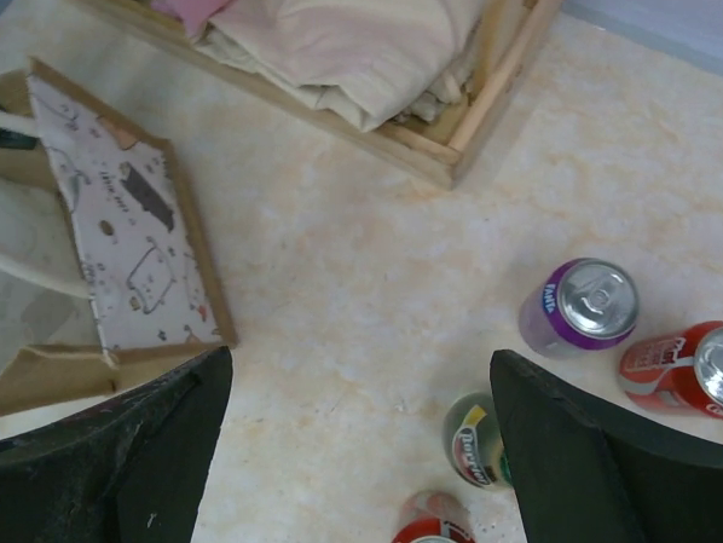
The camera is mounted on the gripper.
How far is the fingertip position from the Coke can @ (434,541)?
~20.2 cm

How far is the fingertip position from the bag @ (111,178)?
~30.8 cm

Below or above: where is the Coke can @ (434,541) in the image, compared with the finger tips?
below

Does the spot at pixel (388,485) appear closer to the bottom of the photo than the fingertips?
yes

